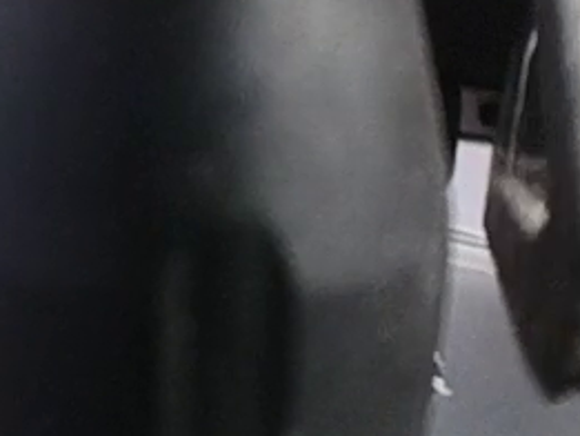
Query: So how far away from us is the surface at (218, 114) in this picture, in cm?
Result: approx. 4.3 centimetres
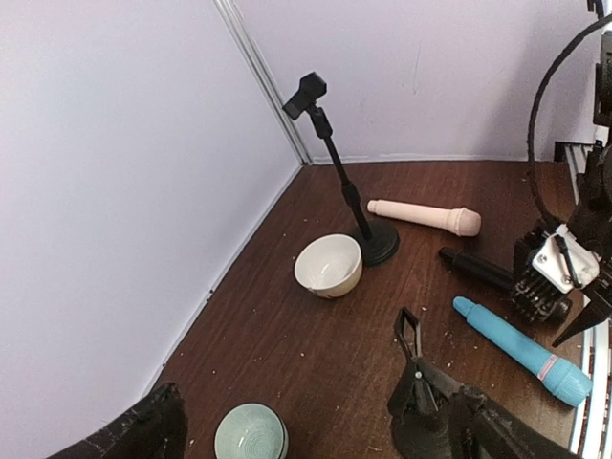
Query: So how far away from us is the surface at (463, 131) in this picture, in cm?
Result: approx. 68.5 centimetres
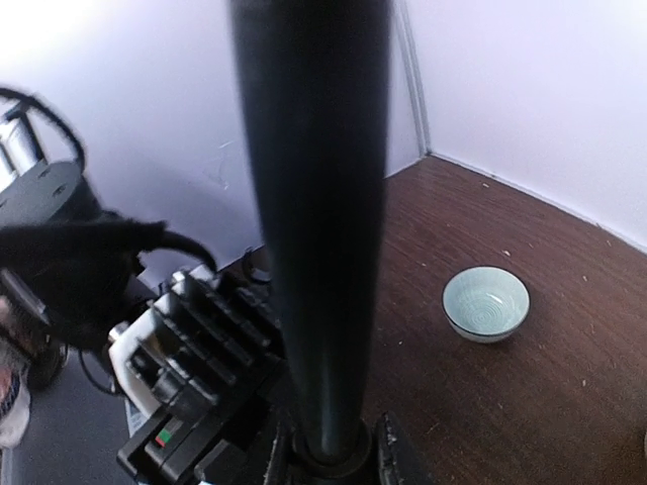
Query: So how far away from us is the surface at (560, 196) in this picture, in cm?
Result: approx. 57.9 centimetres
